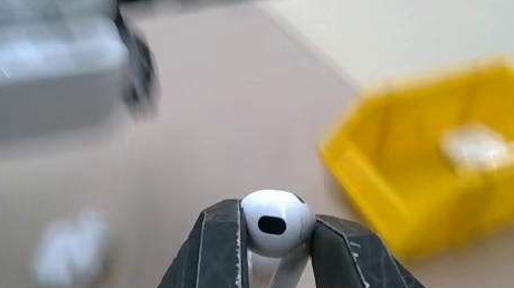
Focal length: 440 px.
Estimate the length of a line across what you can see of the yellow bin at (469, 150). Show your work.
Real size ≈ 12.6 cm
Edges: (441, 75), (498, 226)
Size in the image = √((498 - 441)² + (226 - 75)²) = 161 px
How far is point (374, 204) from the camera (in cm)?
30.2
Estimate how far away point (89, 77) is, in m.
0.110
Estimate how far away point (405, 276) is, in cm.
6.9
